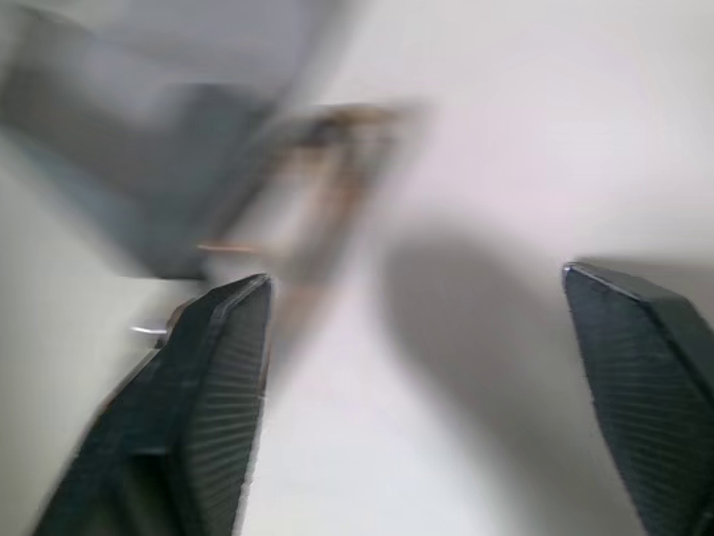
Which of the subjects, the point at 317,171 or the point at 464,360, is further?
the point at 317,171

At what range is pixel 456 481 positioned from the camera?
10.3 centimetres

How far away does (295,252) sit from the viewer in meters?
0.139

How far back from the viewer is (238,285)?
92 mm

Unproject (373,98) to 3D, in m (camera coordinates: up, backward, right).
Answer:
(0.048, -0.145, 0.005)

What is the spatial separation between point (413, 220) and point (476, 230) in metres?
0.016

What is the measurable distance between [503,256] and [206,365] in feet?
0.233

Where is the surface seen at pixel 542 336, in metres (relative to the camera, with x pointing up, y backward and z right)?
(-0.014, -0.104, 0.037)

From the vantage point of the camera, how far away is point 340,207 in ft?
0.452

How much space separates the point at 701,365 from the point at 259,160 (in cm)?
12.6

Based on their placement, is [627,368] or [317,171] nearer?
[627,368]

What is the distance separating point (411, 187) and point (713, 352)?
0.260 ft

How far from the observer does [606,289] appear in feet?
0.271

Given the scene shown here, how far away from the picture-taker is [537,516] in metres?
0.093

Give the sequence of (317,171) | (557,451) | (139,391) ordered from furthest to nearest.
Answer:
(317,171)
(557,451)
(139,391)

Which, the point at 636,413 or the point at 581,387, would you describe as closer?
the point at 636,413

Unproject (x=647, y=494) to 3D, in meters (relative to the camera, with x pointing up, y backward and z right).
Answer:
(-0.032, -0.072, 0.040)

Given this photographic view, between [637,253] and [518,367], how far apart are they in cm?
3.2

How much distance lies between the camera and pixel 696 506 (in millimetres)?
62

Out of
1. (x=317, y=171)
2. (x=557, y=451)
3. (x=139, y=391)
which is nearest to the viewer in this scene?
(x=139, y=391)

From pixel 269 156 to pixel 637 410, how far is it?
119 mm

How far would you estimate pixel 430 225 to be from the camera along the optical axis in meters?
0.124

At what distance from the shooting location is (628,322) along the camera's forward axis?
0.248 feet
